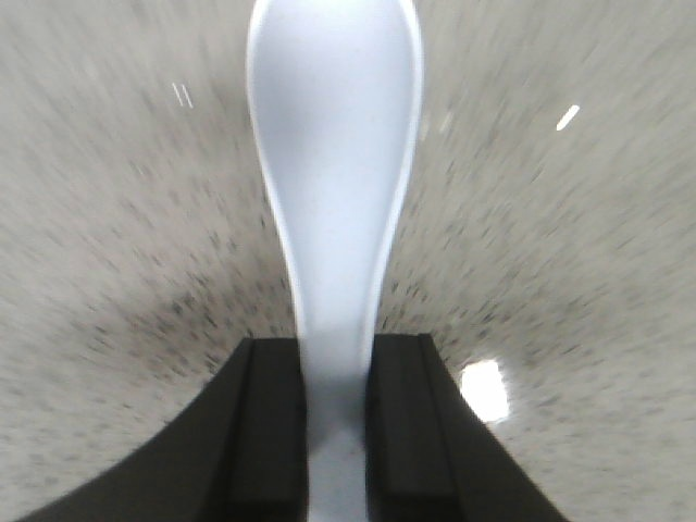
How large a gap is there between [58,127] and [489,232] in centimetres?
17.3

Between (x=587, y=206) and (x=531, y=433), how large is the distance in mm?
90

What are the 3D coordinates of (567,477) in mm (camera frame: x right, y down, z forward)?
(87, 89, 202)

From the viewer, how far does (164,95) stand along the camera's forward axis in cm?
21.3

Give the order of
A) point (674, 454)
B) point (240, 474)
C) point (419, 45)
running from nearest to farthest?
point (240, 474) < point (419, 45) < point (674, 454)

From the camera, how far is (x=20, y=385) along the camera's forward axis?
20.4 centimetres

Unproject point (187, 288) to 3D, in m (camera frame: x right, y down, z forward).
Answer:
(-0.056, 0.019, 0.208)

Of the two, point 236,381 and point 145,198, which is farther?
point 145,198

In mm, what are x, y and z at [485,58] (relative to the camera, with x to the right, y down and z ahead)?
(60, -72, 214)

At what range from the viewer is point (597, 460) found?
203 millimetres

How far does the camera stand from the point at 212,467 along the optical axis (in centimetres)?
6.9

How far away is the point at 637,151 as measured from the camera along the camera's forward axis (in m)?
0.21

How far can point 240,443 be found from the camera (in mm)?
81

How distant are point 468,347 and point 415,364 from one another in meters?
0.11

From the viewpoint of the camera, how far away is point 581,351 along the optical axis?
0.21 metres

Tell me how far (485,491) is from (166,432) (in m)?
0.04

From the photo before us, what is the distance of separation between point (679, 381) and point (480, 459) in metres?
0.17

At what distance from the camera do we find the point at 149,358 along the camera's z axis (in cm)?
20.6

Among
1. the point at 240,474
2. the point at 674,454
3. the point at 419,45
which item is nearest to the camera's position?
the point at 240,474

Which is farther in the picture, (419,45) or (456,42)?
(456,42)

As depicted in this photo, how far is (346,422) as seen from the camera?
0.11 m

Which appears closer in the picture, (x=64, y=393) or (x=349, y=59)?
(x=349, y=59)
